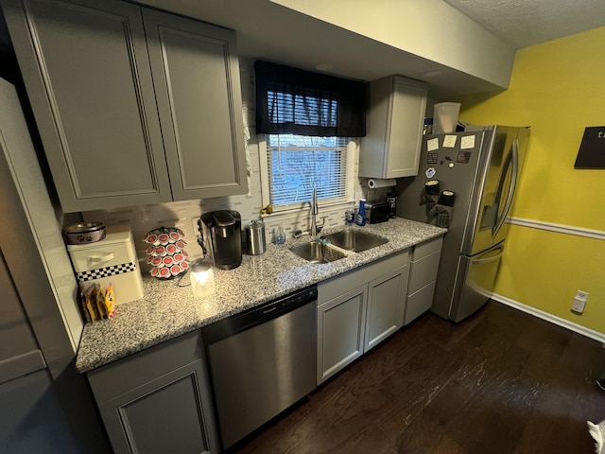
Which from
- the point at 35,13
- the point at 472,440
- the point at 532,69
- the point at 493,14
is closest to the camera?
the point at 35,13

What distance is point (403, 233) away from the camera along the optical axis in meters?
2.01

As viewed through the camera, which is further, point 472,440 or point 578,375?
point 578,375

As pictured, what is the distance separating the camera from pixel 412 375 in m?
1.72

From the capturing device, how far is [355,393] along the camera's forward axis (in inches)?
62.7

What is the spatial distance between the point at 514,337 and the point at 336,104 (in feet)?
8.28

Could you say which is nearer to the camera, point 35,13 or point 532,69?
point 35,13

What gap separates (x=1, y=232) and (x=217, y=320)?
702 millimetres

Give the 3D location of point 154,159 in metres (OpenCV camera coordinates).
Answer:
(-0.64, -0.29, 1.02)

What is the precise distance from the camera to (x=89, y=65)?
86 centimetres

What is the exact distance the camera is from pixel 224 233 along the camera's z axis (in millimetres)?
1330

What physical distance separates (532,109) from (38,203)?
3.33 metres

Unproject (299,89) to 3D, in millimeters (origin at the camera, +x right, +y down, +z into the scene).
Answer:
(-24, -978, 1675)

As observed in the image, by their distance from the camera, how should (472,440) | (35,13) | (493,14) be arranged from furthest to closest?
(493,14), (472,440), (35,13)

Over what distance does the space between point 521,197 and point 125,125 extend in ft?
10.2

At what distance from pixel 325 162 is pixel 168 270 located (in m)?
1.49

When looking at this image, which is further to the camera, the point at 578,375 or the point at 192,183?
the point at 578,375

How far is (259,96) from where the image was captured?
5.02 feet

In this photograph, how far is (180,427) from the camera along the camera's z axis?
1.05m

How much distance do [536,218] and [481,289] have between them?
820 millimetres

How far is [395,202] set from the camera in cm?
248

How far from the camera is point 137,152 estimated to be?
3.26 ft

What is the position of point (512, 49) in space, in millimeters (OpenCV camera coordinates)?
(1839, -1550, 2059)
